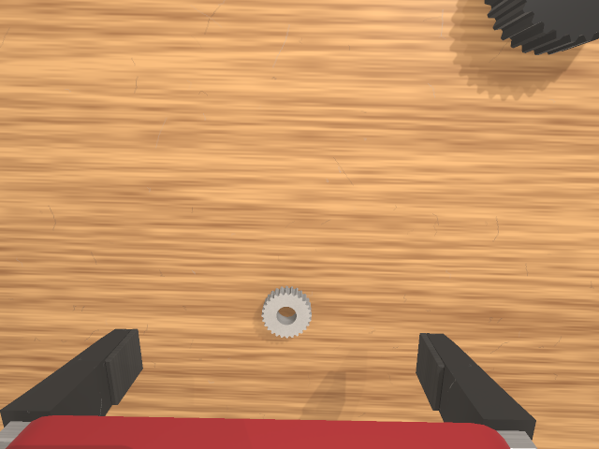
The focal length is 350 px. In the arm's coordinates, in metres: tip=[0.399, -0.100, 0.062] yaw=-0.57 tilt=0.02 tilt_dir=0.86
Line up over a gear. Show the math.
Gear: pixel (284, 322)
Going straight down, the gripper lands at: (284, 299)
Error right in the picture ~ 0.001 m
Error up in the picture ~ -0.009 m
Picture right, in the arm's axes = (cos(yaw), sin(yaw)) = (cos(-0.57), sin(-0.57)) = (0.842, -0.540)
Picture up, in the arm's axes = (-sin(yaw), cos(yaw)) = (0.540, 0.842)
Move = error right * picture right + error up * picture up = 0.001 * (0.842, -0.540) + (-0.009) * (0.540, 0.842) = (-0.004, -0.008) m
New position = tip + move = (0.399, -0.100) + (-0.004, -0.008) = (0.395, -0.108) m
Distance to move = sqrt((-0.004)**2 + (-0.008)**2) = 0.009 m
Lined up already (within 0.02 m)? 0.009 < 0.02, so yes
